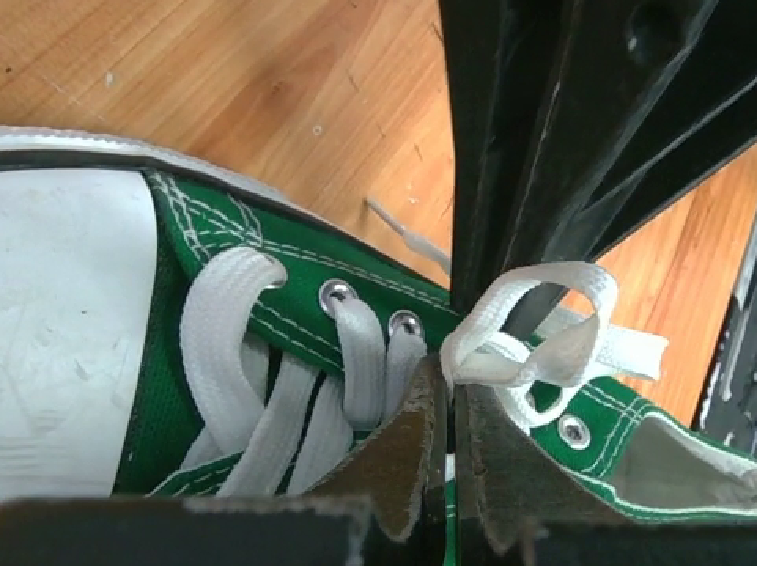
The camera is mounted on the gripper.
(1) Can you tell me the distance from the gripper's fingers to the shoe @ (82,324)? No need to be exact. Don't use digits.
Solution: seventy-three millimetres
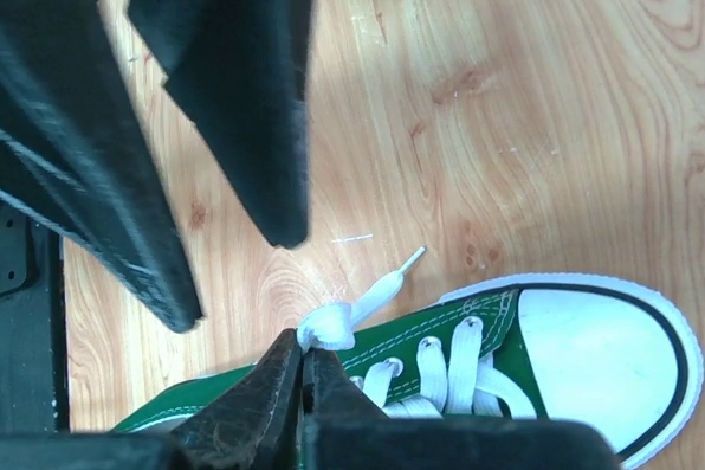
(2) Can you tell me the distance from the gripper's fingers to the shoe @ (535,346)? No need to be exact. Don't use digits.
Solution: ninety-four millimetres
